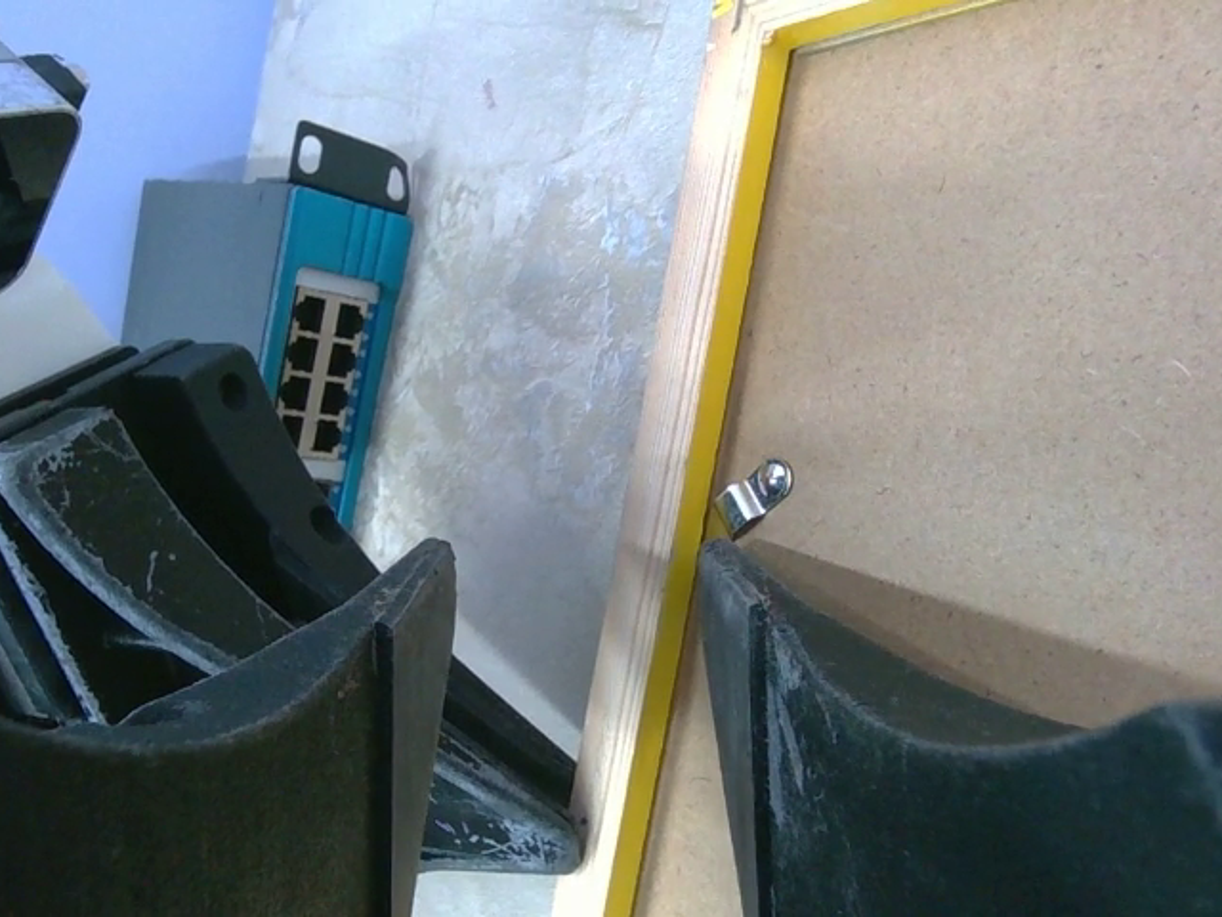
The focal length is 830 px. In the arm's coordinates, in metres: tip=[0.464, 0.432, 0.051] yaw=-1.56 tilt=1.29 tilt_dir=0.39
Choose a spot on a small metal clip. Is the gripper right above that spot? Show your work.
Small metal clip: at (753, 495)
Spot straight below the gripper: (637, 561)
Offset right in the picture ≈ 0.022 m
Offset up in the picture ≈ 0.010 m
Picture right, in the arm's axes = (cos(yaw), sin(yaw)) = (cos(-1.56), sin(-1.56)) = (0.011, -1.000)
Picture up, in the arm's axes = (-sin(yaw), cos(yaw)) = (1.000, 0.011)
Move = offset right × picture right + offset up × picture up = 0.022 × (0.011, -1.000) + 0.010 × (1.000, 0.011) = (0.010, -0.022) m
Goal = tip + move = (0.464, 0.432) + (0.010, -0.022) = (0.474, 0.410) m
Length of the move = √(0.010² + (-0.022)²) = 0.024 m
Lined up (within 0.02 m)? 0.024 ≥ 0.02, so no
